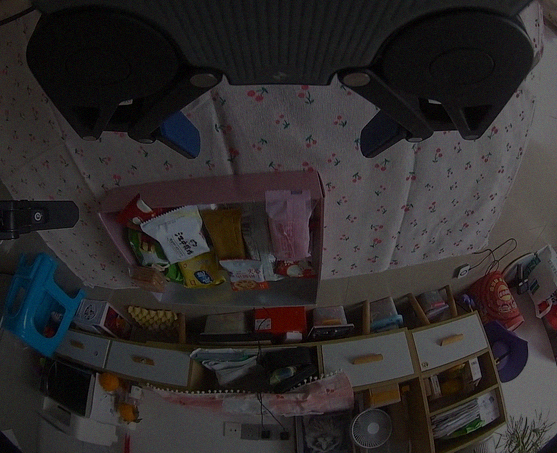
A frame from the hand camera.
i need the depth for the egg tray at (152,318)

~113.1 cm.

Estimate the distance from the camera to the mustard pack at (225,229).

~26.9 cm.

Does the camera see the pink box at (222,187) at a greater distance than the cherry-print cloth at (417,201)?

No.

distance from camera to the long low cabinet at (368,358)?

~85.8 cm.

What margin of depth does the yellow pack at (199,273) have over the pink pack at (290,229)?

~10.0 cm.

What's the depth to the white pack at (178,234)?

~25.5 cm.

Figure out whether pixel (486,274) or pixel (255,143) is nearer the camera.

Pixel (255,143).

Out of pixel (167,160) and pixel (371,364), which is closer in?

Pixel (167,160).

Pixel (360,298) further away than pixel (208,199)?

Yes.

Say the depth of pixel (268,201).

~22.6 cm.

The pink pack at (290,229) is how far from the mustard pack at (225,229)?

~7.4 cm.

